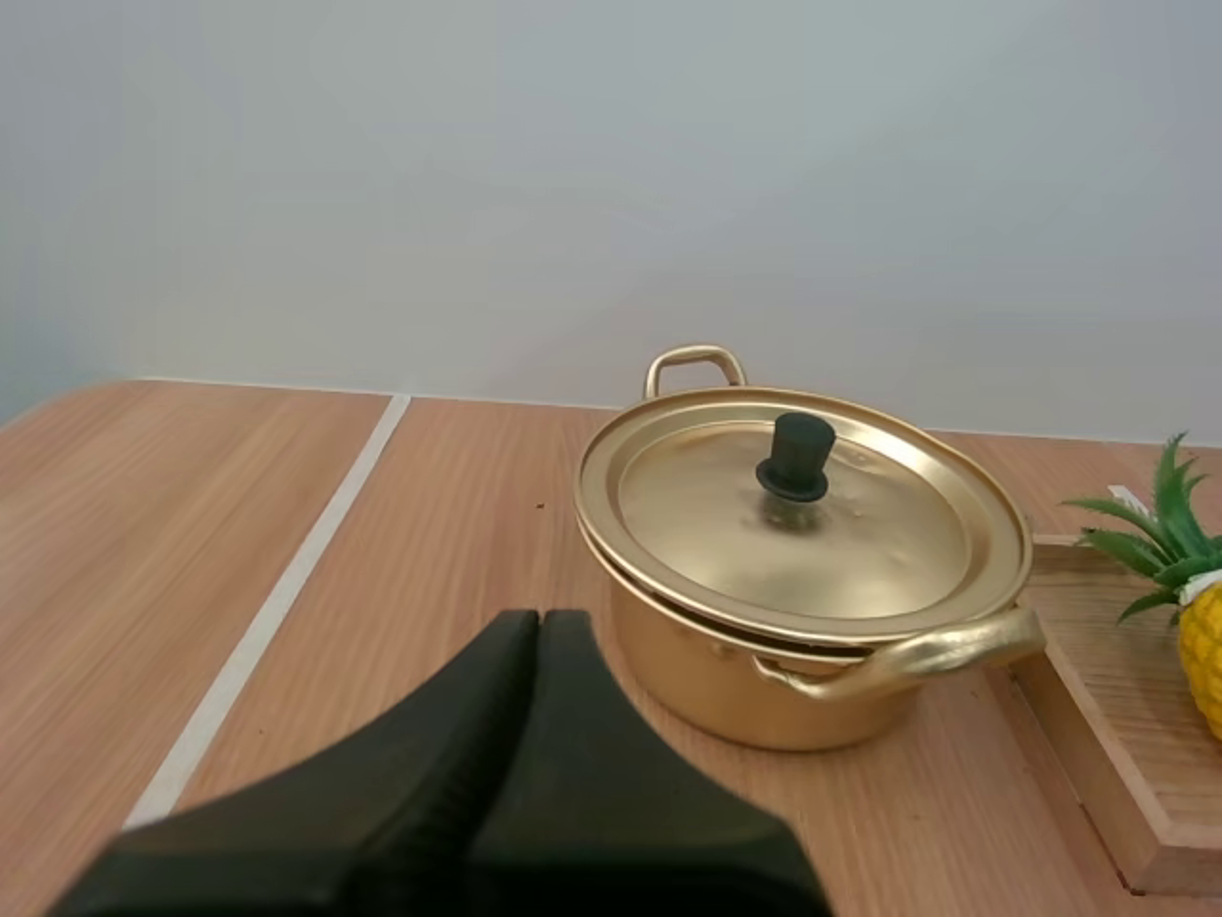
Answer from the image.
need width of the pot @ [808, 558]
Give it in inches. 6.2in.
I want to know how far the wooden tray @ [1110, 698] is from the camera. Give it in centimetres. 28.9cm.
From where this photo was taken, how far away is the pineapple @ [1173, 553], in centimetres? 30.3cm.
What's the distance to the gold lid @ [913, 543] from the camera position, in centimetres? 26.4cm.
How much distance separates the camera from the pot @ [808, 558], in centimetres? 25.2cm.
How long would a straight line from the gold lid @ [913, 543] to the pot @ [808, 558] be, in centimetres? 4.2cm.
